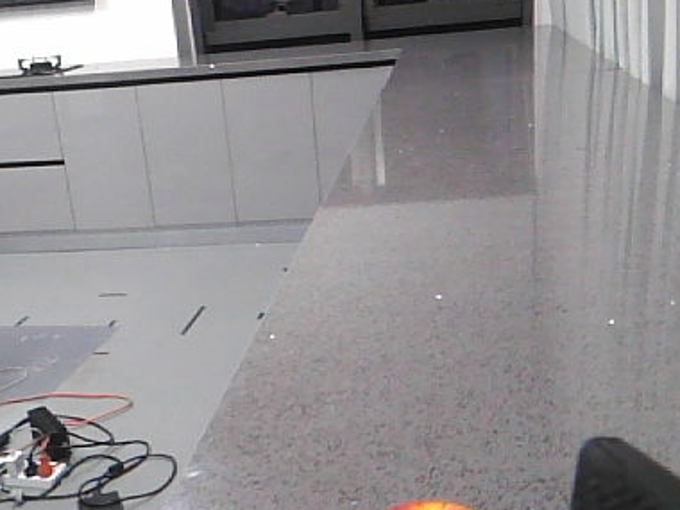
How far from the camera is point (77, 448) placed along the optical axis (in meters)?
2.387

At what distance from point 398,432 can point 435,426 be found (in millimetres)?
29

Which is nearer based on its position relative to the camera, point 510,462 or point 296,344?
point 510,462

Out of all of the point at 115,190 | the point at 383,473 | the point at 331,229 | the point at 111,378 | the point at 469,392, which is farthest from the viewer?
the point at 115,190

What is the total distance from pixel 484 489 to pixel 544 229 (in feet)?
1.945

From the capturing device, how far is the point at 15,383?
2832mm

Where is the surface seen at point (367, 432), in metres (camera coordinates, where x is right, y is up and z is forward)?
(0.021, -0.134, 0.664)

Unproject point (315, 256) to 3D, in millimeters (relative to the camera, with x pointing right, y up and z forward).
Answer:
(-30, -2, 1086)

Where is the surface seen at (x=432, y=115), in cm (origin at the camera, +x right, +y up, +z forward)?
(20.9, 32.1, 205.1)

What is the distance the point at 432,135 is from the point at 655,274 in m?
0.916

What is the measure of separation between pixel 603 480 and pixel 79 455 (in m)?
2.414

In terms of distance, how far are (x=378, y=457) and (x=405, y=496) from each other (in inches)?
2.10

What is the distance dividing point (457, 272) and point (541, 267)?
3.56 inches

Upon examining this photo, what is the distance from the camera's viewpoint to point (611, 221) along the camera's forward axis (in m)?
1.134

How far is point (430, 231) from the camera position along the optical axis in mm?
1150

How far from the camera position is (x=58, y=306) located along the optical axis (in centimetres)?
352.1

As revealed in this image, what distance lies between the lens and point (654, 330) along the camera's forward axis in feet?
2.654

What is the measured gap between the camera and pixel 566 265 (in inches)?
38.87

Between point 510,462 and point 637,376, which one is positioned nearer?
point 510,462

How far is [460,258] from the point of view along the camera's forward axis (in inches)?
40.98

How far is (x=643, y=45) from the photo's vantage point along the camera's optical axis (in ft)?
7.198

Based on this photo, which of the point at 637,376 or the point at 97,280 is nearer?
the point at 637,376

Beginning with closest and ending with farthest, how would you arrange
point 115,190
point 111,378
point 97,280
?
1. point 111,378
2. point 97,280
3. point 115,190
